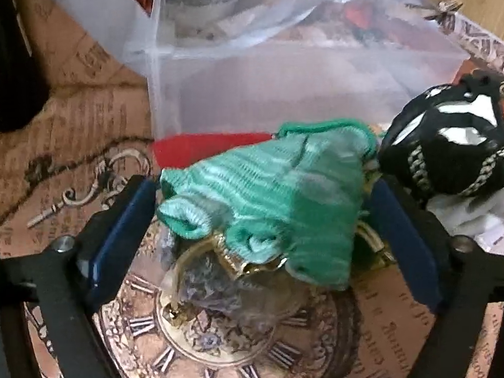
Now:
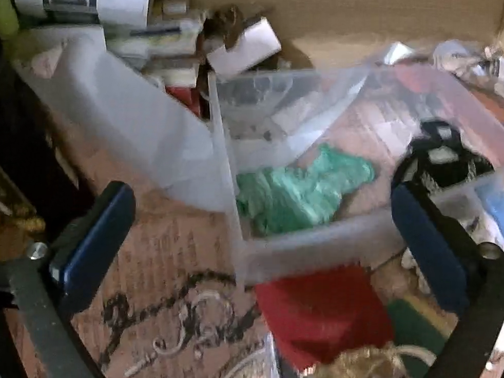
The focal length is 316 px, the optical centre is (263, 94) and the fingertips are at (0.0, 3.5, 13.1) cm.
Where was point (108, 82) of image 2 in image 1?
out of view
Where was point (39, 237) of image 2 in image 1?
out of view
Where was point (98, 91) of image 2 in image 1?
out of view
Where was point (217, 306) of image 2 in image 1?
[135, 164]
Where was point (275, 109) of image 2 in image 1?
[220, 16]
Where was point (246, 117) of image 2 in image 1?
[193, 22]
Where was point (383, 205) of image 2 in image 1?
[316, 94]
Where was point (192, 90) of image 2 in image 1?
out of view
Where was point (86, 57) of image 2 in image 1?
out of view
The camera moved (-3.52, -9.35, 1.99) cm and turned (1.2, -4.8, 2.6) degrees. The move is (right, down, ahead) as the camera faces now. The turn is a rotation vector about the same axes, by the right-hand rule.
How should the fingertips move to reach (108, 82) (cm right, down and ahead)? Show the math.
Match in image 1: out of view, so can't triangulate
Depth by eye ≈ 22.5 cm
Right of the camera ≈ -12.2 cm
Down from the camera ≈ -0.9 cm
From the fingertips = (right, down, depth) - fingertips = (-12.2, -0.9, 22.5) - (0.0, 3.5, 13.1) = (-12.2, -4.4, 9.4) cm
Would the fingertips close on that exact spot? no
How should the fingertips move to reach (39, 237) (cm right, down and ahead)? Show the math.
Match in image 1: out of view, so can't triangulate
Depth by eye ≈ 18.0 cm
Right of the camera ≈ -17.4 cm
Down from the camera ≈ 11.0 cm
From the fingertips = (right, down, depth) - fingertips = (-17.4, 11.0, 18.0) - (0.0, 3.5, 13.1) = (-17.4, 7.5, 4.9) cm
Would the fingertips close on that exact spot? no
